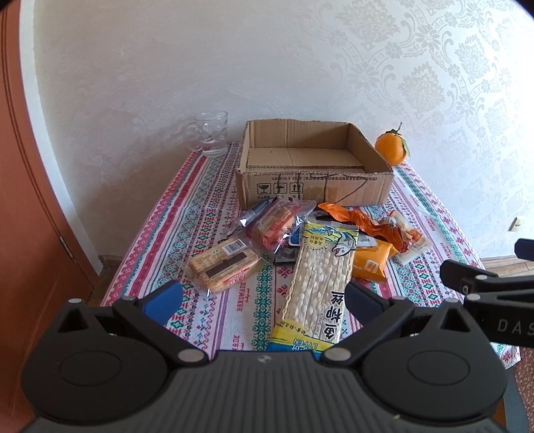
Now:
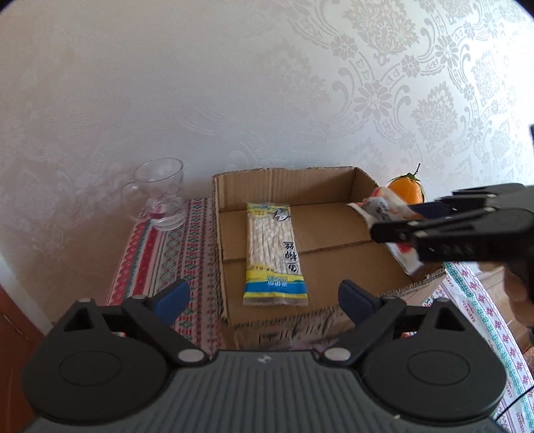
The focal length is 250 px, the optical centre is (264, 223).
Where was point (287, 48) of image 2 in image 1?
[297, 41]
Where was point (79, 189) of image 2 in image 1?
[150, 131]
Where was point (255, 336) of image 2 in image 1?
[254, 184]
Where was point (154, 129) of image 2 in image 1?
[209, 92]
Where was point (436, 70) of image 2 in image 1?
[417, 53]
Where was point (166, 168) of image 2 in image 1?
[216, 115]
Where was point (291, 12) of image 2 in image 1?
[299, 17]
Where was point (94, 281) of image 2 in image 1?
[148, 210]
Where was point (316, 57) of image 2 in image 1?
[318, 47]
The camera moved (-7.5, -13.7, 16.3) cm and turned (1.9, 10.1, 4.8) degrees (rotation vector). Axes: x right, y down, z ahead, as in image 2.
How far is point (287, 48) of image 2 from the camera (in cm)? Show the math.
Match in image 1: (297, 41)
Lens distortion: too large to triangulate
Estimated depth ~ 31.0 cm
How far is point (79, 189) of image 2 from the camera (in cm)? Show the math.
Match in image 1: (150, 131)
Lens distortion: too large to triangulate
Estimated depth ~ 38.4 cm
